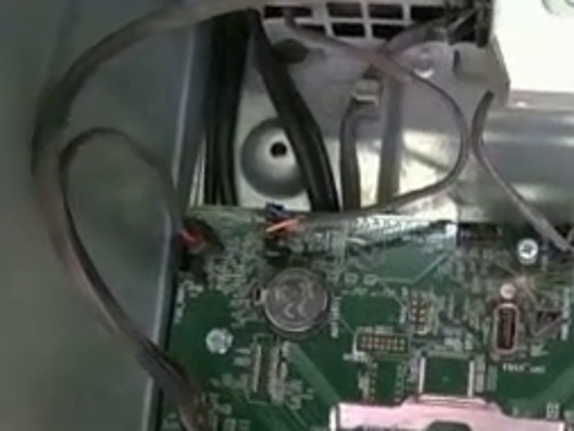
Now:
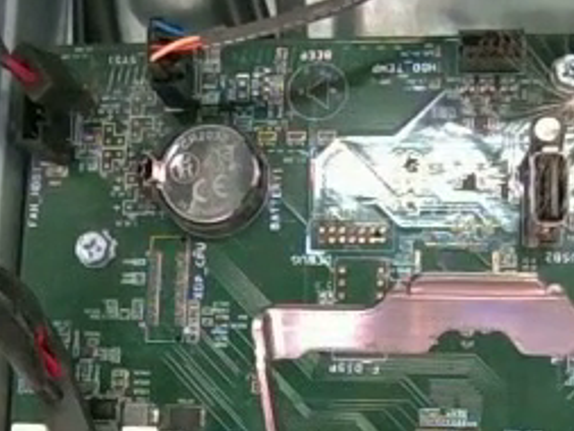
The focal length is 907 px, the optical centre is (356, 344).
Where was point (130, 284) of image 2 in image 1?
[239, 365]
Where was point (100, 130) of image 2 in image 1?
[225, 263]
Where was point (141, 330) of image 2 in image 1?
[245, 394]
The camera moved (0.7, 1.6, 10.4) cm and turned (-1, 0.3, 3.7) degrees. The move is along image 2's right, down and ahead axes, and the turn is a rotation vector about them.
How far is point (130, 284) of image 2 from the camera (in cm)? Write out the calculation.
In image 1: (239, 365)
Lens distortion: small
With the camera's turn undone = (239, 365) rotated by (1, -0.3, -3.7) degrees = (235, 357)
Parallax in x = 235 - 130 = 105 px
Pixels from centre = 235 - 356 = -121 px
Depth = (focal length × move right - pixels from centre × move ahead) / parallax = (907 × 0.7 - (-121) × 10.4) / 105 = (634.9 - (-1258.4)) / 105 = 1893.3 / 105 = 18.0 cm
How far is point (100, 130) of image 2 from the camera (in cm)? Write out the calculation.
In image 1: (225, 263)
Lens distortion: small
With the camera's turn undone = (225, 263) rotated by (1, -0.3, -3.7) degrees = (214, 256)
Parallax in y = 256 - 130 = 126 px
Pixels from centre = 256 - 344 = -88 px
Depth = (focal length × move down - pixels from centre × move ahead) / parallax = (907 × 1.6 - (-88) × 10.4) / 126 = (1451.2 - (-915.2)) / 126 = 2366.4 / 126 = 18.8 cm
